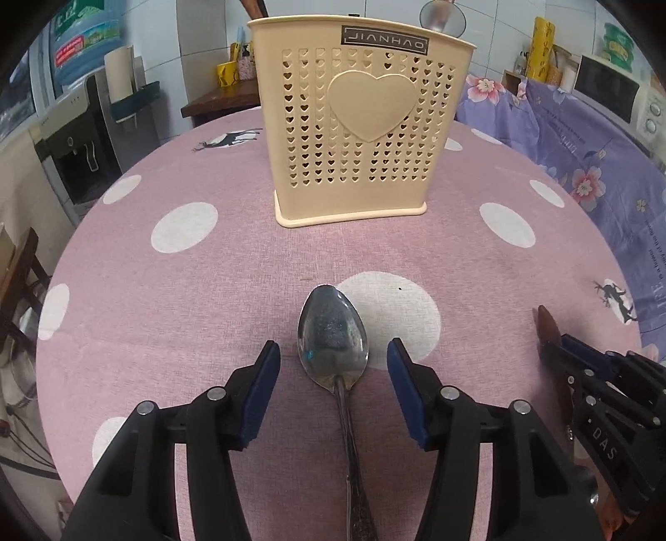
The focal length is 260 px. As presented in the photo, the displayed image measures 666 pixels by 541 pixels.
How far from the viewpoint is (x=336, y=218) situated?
0.666 feet

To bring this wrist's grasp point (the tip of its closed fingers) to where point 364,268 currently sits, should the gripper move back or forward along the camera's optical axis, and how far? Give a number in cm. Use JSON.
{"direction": "forward", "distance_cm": 4.7}

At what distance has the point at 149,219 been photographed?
21.2 centimetres

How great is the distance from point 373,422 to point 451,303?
9.4 centimetres

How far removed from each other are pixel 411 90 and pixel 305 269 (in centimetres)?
14.1

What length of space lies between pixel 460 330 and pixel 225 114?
849mm

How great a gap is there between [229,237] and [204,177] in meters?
0.125

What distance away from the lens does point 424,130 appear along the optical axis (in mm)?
151

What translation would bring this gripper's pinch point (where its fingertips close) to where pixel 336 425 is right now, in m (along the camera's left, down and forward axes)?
(-0.002, 0.039, -0.015)

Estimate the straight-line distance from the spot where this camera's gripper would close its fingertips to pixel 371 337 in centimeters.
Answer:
2.7

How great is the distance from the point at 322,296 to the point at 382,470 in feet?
0.324

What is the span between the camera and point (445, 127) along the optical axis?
0.149 meters

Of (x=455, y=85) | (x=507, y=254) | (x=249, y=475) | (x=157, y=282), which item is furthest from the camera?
(x=507, y=254)

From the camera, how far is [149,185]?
10.14 inches

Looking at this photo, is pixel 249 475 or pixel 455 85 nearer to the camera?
pixel 249 475

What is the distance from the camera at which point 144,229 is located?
203 millimetres

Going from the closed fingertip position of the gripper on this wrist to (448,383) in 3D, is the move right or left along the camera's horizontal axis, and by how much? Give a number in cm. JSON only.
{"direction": "right", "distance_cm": 6.6}

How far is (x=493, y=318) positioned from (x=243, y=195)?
0.790ft

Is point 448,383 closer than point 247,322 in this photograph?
Yes

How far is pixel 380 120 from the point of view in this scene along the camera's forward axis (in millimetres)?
139

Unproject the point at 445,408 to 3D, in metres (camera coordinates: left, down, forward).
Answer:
(-0.037, 0.042, 0.070)

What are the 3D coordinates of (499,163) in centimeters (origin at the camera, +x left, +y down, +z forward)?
(-26.9, -18.8, 31.9)

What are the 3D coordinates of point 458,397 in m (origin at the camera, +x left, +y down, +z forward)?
(-0.042, 0.040, 0.073)

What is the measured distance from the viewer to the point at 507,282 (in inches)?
6.80

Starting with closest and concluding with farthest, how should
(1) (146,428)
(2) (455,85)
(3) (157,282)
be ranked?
(1) (146,428)
(2) (455,85)
(3) (157,282)

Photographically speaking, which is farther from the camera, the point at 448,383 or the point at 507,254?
the point at 507,254

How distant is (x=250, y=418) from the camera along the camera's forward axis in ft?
0.241
